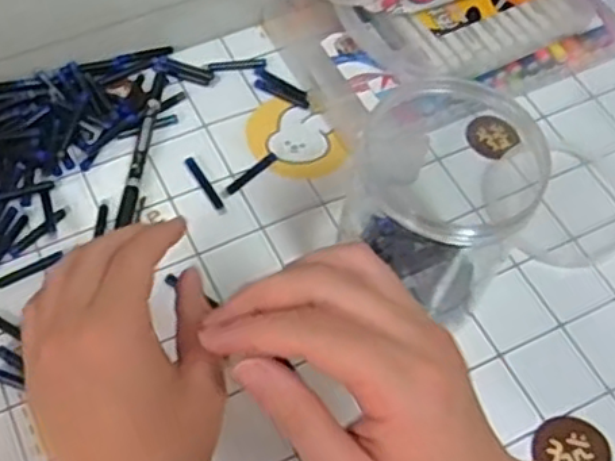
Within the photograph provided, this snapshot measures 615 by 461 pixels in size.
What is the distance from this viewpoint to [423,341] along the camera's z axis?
336mm

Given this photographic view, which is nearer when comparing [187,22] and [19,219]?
[19,219]

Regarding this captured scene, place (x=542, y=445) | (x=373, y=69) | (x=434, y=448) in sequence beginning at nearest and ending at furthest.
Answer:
(x=434, y=448)
(x=542, y=445)
(x=373, y=69)

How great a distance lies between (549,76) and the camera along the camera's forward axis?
65.0 centimetres

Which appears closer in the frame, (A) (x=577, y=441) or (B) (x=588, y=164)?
(A) (x=577, y=441)

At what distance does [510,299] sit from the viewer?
55.3 centimetres

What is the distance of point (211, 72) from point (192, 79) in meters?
0.016

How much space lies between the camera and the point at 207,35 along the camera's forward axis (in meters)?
0.643

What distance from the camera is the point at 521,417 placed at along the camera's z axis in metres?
0.527

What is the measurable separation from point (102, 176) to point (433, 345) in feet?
1.045

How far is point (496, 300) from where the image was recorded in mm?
549

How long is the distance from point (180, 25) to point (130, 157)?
12.7 centimetres

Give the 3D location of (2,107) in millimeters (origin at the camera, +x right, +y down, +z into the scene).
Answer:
(-222, -89, 564)

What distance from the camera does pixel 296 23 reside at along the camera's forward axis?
648 mm

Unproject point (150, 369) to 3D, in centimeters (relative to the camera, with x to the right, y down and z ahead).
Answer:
(-7.0, 6.1, 35.7)

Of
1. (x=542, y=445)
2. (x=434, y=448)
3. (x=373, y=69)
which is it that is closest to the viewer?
(x=434, y=448)

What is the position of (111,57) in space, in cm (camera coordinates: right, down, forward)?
(-15.4, -13.6, 61.3)

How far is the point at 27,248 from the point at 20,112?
0.104 meters

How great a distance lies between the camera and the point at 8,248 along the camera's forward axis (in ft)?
1.752

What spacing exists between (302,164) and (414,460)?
12.09 inches

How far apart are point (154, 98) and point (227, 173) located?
81 millimetres

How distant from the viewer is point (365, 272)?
0.359m
